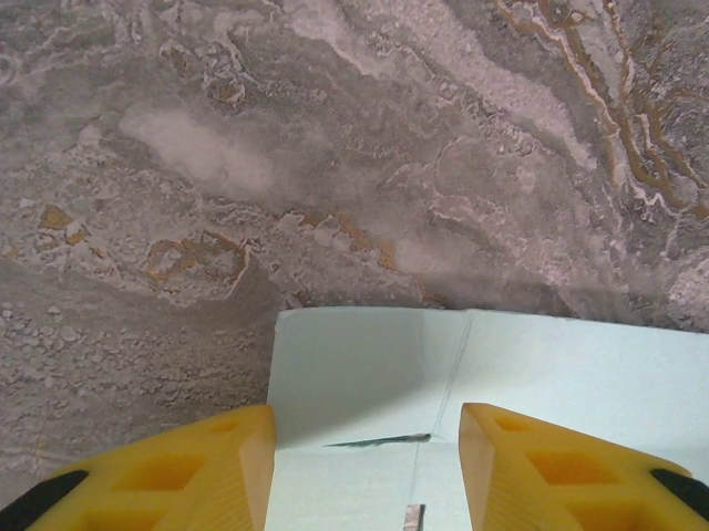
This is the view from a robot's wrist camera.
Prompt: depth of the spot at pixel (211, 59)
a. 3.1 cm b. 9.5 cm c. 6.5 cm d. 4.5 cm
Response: b. 9.5 cm

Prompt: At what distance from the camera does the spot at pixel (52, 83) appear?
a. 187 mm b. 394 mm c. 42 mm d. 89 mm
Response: d. 89 mm

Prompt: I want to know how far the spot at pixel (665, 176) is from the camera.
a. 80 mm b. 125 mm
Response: b. 125 mm

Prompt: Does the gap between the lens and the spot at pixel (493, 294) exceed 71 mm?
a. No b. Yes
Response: b. Yes

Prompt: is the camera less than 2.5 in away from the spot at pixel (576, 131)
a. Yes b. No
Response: b. No

